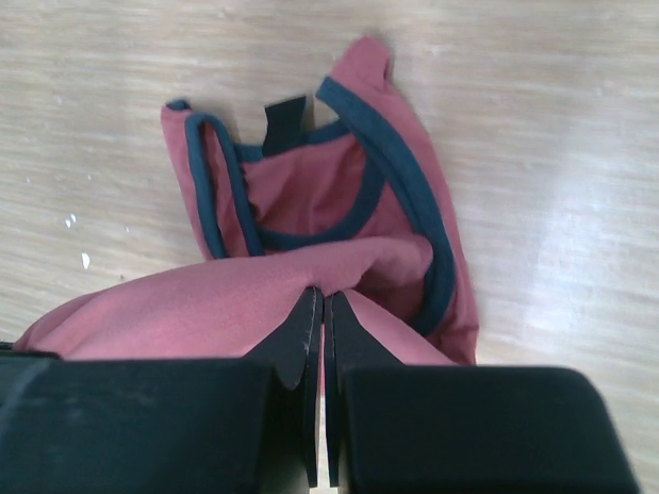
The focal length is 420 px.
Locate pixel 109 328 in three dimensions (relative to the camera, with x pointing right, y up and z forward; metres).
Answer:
(-0.113, -0.042, 0.212)

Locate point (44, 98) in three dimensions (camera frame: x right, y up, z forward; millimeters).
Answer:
(-263, 137, 381)

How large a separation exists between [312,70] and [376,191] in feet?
0.324

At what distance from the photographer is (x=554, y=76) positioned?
256mm

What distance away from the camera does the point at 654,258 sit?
0.269m

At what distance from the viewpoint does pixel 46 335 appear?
0.229 m

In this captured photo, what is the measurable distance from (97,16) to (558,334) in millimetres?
442

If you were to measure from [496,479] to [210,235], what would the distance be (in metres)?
0.348

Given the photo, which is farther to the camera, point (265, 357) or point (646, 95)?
point (646, 95)

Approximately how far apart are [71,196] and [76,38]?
0.473 feet

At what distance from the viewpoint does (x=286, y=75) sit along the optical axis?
0.307m

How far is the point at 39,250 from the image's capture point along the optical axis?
0.444m

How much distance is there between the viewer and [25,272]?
462 millimetres

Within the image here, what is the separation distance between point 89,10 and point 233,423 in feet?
1.372

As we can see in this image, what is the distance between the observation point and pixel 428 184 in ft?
0.951

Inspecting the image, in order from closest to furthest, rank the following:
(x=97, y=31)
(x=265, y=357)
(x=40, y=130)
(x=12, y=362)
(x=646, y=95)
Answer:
(x=265, y=357) < (x=12, y=362) < (x=646, y=95) < (x=97, y=31) < (x=40, y=130)

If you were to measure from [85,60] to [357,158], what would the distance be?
25.3cm

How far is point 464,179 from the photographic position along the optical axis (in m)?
0.291

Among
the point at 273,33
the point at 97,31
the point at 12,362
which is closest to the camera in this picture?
the point at 12,362

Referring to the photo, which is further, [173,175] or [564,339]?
[173,175]

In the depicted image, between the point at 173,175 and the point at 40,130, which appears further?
the point at 40,130

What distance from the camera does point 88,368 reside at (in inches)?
1.34

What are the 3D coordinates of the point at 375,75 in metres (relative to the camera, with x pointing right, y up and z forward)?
(0.031, 0.117, 0.282)
